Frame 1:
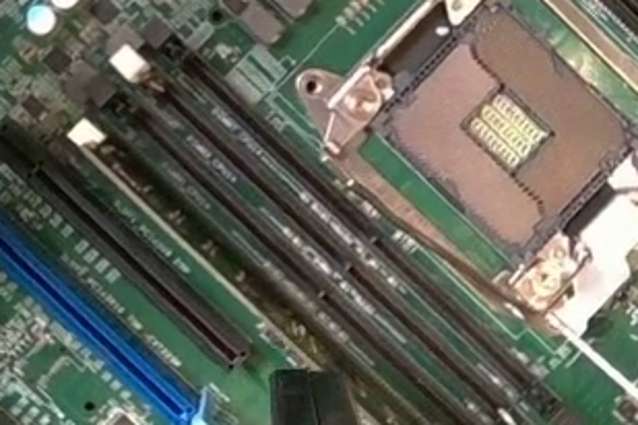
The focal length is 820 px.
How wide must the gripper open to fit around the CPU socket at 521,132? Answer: Roughly 3.4 inches
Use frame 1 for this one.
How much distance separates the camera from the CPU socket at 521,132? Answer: Roughly 8.9 inches
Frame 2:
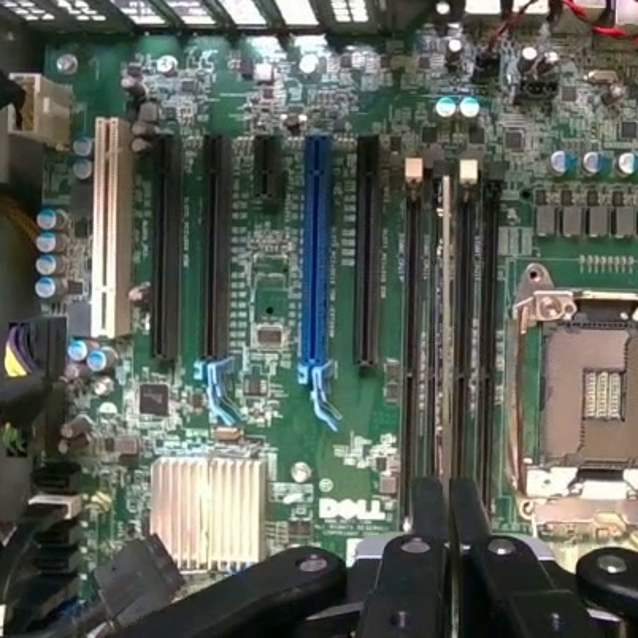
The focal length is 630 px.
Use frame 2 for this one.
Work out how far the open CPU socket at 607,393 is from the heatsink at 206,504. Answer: Roughly 6.6 inches
